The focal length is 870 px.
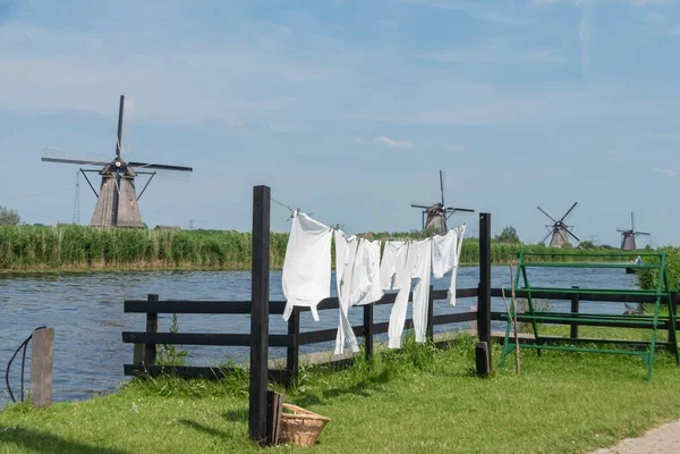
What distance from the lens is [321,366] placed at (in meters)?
11.2

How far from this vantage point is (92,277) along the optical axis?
38812 millimetres

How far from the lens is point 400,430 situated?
26.4ft

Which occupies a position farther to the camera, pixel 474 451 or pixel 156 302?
pixel 156 302

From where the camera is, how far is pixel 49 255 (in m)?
40.8

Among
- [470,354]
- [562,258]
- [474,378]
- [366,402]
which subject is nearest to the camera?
[366,402]

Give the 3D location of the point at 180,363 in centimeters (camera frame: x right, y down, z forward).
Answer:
(-207, 178, 1127)

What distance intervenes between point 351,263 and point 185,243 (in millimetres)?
38447

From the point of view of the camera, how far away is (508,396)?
9.85m

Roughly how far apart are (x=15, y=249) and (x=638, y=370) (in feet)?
111

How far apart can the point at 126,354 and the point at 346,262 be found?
377 inches

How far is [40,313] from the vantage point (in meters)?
25.7

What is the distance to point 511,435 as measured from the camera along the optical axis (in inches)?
309

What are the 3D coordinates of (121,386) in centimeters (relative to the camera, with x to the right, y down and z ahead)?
(-287, 209, 1138)

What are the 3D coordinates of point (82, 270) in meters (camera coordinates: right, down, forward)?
(-12.35, 2.09, 41.47)

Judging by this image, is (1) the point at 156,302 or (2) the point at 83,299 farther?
(2) the point at 83,299

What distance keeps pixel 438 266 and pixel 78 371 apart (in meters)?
6.95

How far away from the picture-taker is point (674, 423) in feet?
27.8

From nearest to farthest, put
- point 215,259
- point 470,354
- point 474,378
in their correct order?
point 474,378
point 470,354
point 215,259

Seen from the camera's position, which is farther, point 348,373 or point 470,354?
point 470,354

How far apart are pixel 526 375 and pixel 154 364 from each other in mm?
4947

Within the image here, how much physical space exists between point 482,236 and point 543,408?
4.08m

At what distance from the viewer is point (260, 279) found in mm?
7605
